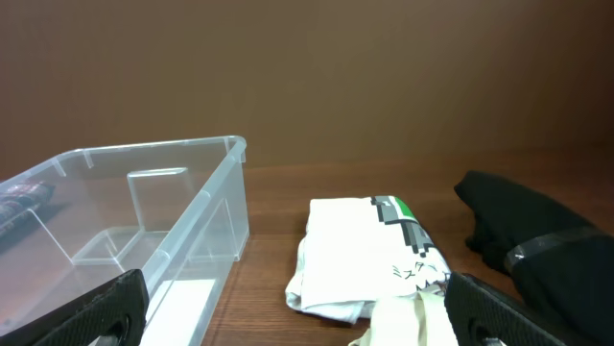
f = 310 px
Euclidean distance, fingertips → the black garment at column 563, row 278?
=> 252 millimetres
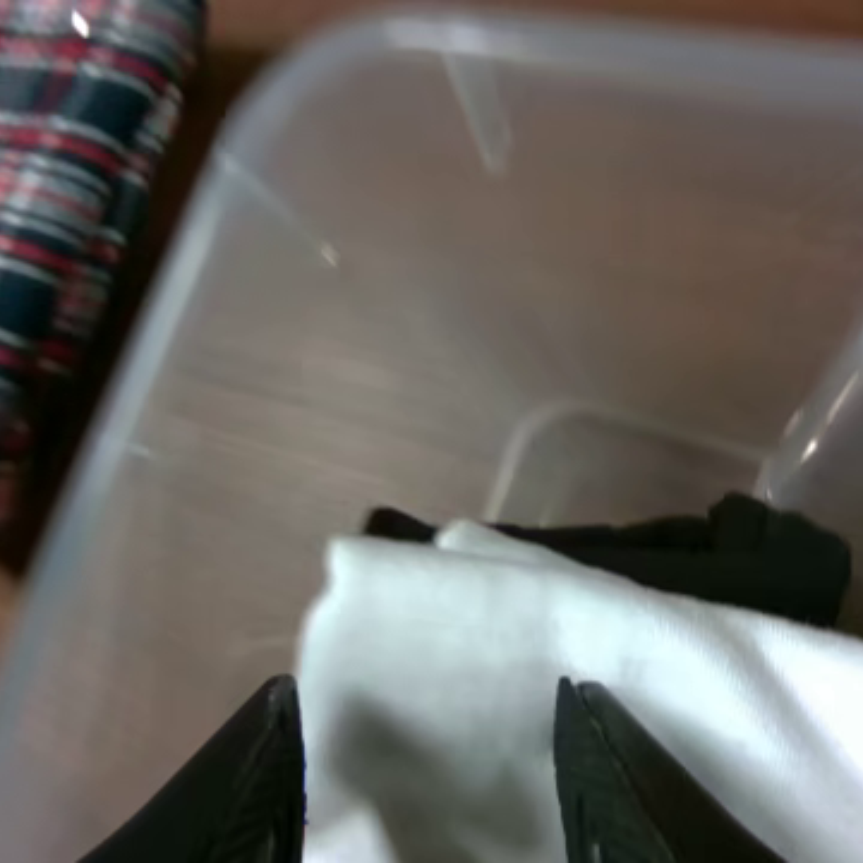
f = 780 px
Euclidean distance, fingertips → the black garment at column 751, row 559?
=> 71 millimetres
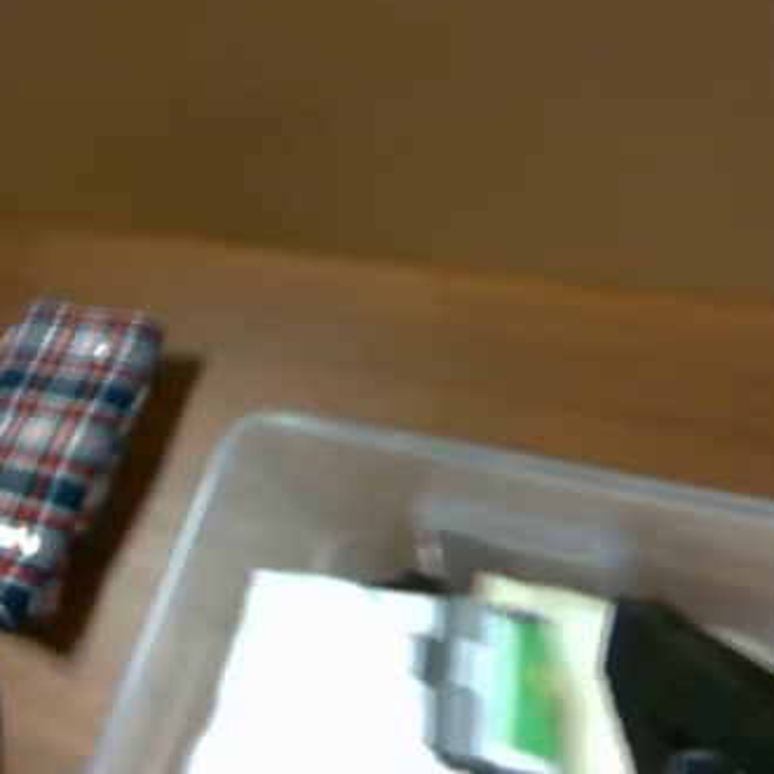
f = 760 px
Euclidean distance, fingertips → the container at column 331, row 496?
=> 317 millimetres
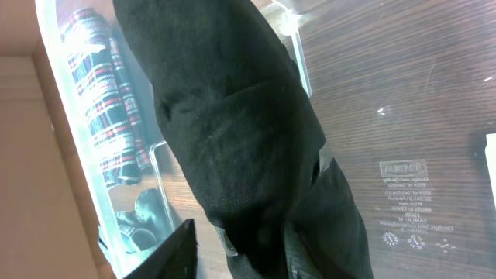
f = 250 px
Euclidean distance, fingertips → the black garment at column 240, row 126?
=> 39 millimetres
